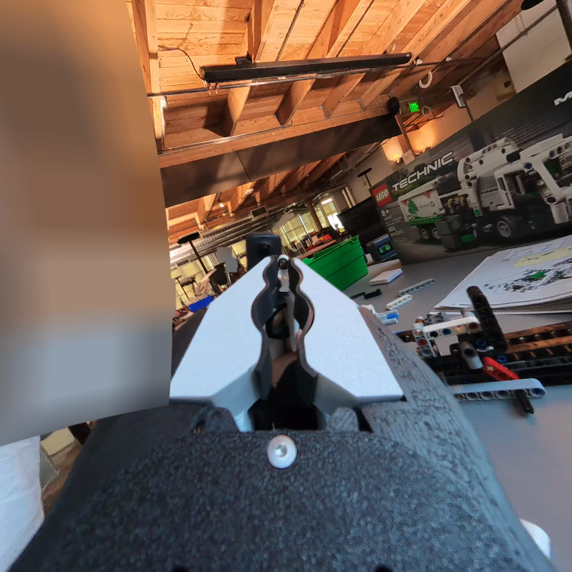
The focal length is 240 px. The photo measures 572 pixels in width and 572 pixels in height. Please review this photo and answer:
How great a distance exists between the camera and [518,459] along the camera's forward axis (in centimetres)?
12.0

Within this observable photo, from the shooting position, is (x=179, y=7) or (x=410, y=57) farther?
(x=410, y=57)

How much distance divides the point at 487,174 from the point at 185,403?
471mm

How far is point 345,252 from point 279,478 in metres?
0.587

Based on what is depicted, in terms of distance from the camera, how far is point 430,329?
0.173m

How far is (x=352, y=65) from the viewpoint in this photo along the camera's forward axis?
3653mm

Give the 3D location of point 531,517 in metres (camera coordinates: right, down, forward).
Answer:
(0.102, 0.097, 0.100)

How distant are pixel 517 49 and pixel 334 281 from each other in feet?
26.244

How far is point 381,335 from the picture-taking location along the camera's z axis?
3.25 inches

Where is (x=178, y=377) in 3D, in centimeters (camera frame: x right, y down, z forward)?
(-3.1, 2.6, 6.9)

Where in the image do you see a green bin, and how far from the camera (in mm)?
(337, 263), 587 mm

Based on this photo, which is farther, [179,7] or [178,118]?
[178,118]

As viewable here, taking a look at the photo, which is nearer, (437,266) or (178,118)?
(437,266)

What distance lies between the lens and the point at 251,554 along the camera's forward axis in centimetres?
3.8

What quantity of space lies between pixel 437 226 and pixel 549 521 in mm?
440

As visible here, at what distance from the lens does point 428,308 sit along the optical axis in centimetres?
30.6

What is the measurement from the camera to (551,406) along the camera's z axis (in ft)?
0.444

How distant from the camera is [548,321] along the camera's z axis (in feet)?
0.637
